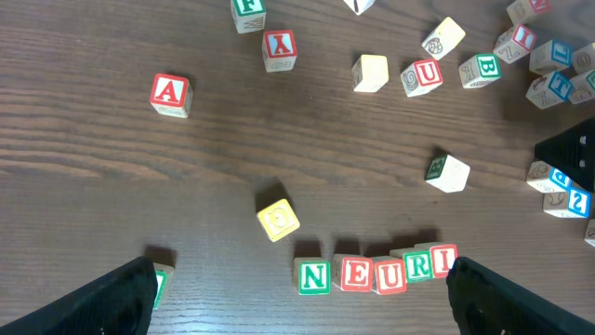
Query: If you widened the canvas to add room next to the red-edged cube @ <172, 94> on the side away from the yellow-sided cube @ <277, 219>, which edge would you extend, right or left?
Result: left
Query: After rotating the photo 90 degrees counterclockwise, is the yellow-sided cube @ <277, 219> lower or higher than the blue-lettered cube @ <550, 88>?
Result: lower
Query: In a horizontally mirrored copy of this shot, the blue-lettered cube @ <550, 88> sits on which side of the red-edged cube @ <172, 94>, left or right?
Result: left
